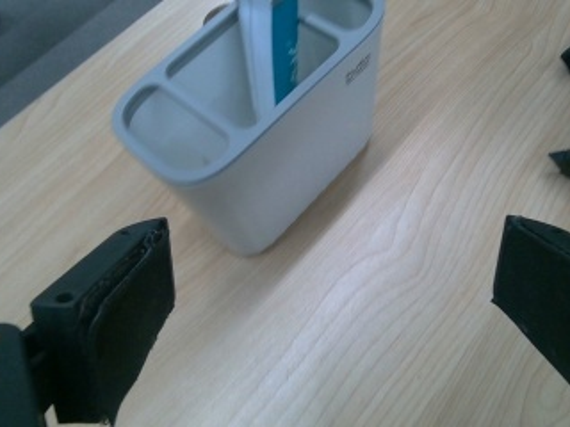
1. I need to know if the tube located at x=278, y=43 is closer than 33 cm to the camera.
yes
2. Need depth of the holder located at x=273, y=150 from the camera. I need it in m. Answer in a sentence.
The camera sees the holder located at x=273, y=150 at a depth of 0.191 m.
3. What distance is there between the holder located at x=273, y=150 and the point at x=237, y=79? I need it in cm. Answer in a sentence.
From the holder located at x=273, y=150 to the point at x=237, y=79 it is 7.2 cm.
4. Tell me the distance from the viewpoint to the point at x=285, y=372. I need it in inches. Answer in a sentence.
From the viewpoint of this photo, the point at x=285, y=372 is 9.2 in away.
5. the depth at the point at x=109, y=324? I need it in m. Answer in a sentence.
The z-distance from the camera to the point at x=109, y=324 is 0.067 m.
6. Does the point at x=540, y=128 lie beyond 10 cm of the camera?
yes
